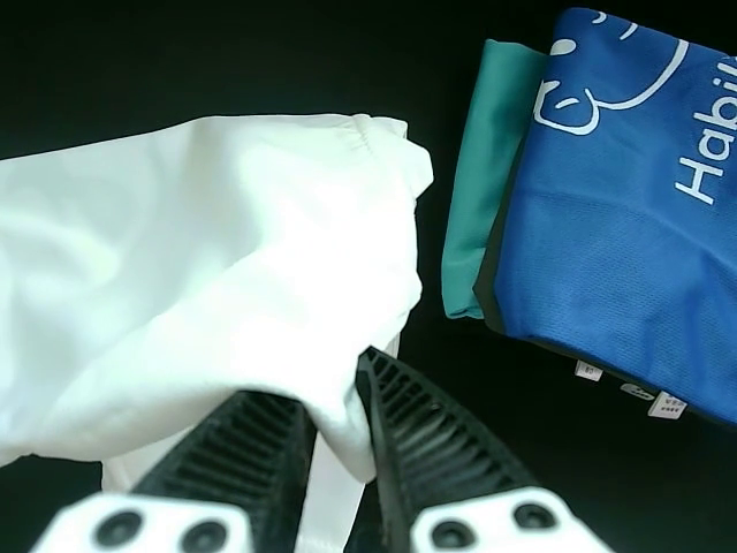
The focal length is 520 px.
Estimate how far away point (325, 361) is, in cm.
12.5
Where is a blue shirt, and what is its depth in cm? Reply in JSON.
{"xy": [621, 197], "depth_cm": 21.0}
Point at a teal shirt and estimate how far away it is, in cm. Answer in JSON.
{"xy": [479, 173], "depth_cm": 25.2}
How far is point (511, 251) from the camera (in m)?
0.205
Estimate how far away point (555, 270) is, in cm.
19.7
